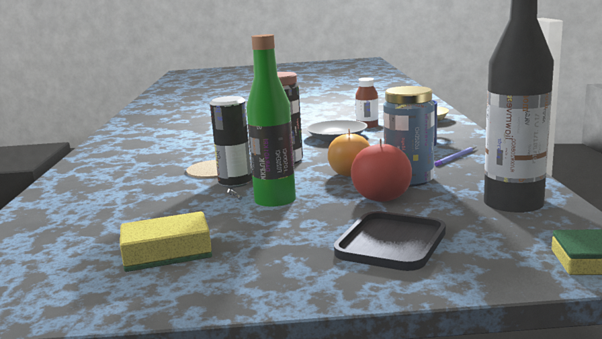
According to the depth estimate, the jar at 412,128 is 837 millimetres from the camera.
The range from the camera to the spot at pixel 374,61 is 2180 millimetres.
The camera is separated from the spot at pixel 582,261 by 586 millimetres.
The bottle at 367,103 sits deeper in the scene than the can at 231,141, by 320 millimetres.
